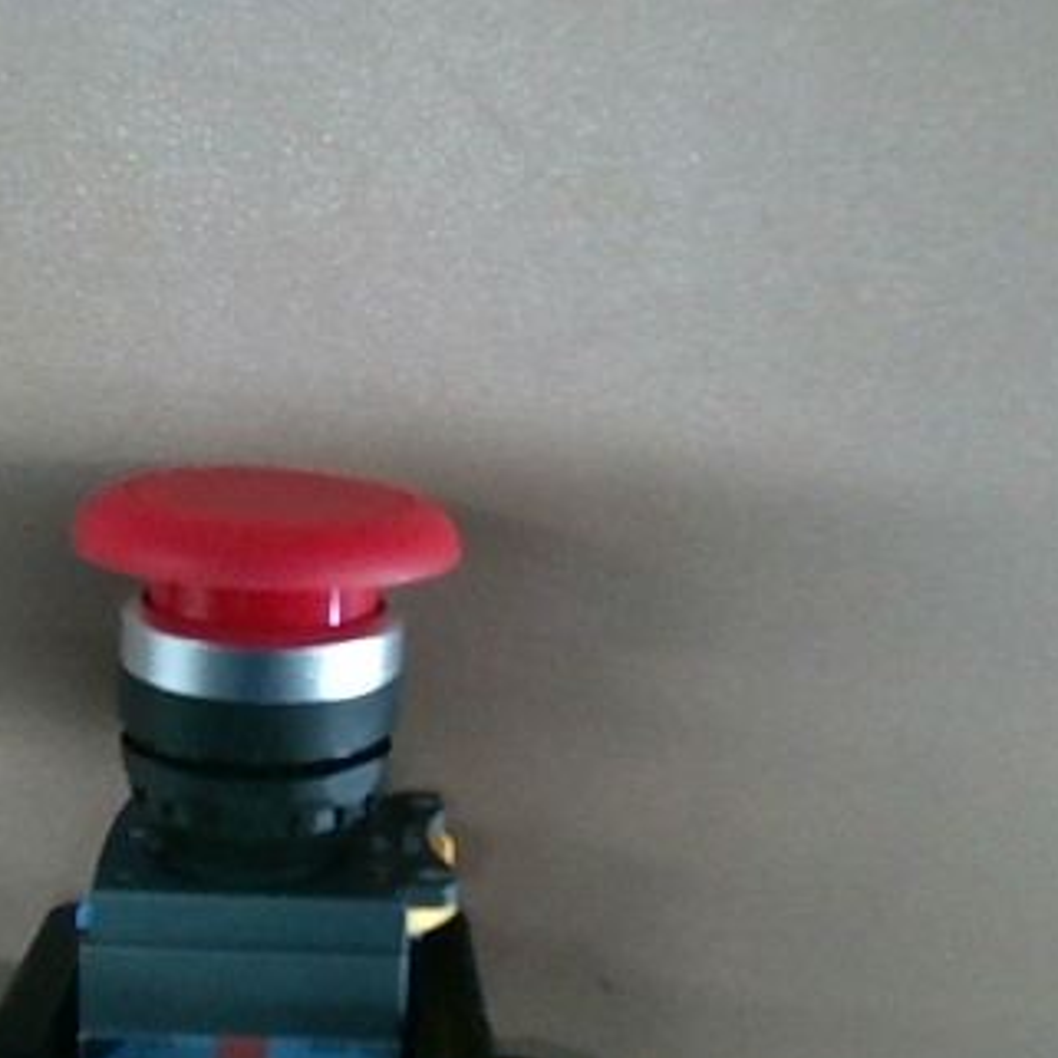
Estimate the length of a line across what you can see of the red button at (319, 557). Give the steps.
True size ≈ 3.6 cm
Opposite edges: (84, 557), (456, 557)
Size in pixels = 456 − 84 = 372 px
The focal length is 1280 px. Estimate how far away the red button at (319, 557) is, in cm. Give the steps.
Depth = focal length × true size / size in pixels = 1280 × 3.6 / 372 = 12.4 cm
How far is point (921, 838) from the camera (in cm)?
15.3
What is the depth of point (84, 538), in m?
0.12
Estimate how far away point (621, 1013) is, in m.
0.16
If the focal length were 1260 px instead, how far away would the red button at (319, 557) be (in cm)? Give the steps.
Depth = focal length × true size / size in pixels = 1260 × 3.6 / 372 = 12.2 cm
